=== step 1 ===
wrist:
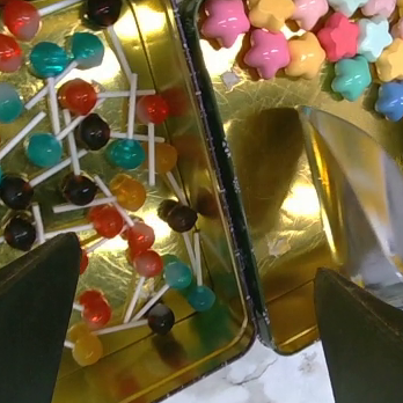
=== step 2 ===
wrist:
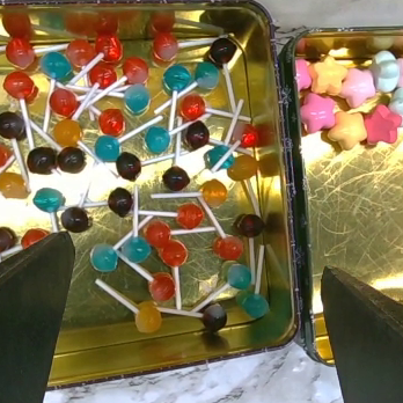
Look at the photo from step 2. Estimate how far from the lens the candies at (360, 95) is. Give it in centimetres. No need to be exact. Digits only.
27

